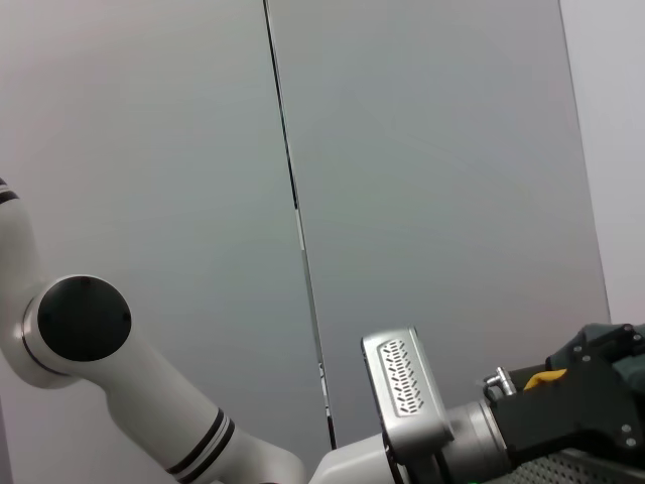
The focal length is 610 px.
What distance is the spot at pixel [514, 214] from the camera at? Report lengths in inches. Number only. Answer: 31.7
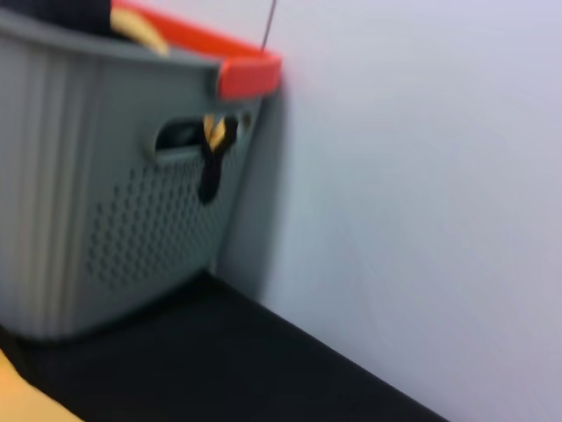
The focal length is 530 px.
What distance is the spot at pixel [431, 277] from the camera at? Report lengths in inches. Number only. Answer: 16.0
